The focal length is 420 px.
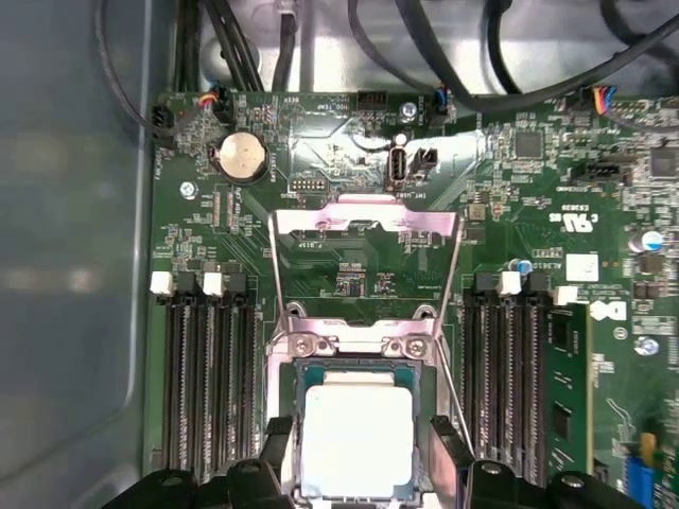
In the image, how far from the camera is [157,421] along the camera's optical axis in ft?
0.577

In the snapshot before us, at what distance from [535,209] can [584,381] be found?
72mm

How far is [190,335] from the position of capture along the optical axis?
17.6 cm

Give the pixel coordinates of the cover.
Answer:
[366,209]

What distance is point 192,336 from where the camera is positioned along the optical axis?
0.176m

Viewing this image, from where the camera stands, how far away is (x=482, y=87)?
195mm

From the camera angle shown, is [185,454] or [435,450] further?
[185,454]

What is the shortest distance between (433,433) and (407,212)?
0.088 meters

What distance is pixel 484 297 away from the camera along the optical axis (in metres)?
0.166

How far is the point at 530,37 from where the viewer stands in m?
0.196

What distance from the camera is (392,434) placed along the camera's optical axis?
16.7cm

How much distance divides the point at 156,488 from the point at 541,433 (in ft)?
0.475

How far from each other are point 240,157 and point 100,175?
0.053m

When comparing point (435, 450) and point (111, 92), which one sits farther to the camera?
point (111, 92)

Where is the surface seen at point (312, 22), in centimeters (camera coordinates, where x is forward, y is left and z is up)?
(20.0, 1.2, 11.3)

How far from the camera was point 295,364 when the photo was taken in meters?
0.173

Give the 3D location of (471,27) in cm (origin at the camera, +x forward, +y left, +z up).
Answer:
(19.7, -6.3, 11.0)

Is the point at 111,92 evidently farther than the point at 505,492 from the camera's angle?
Yes
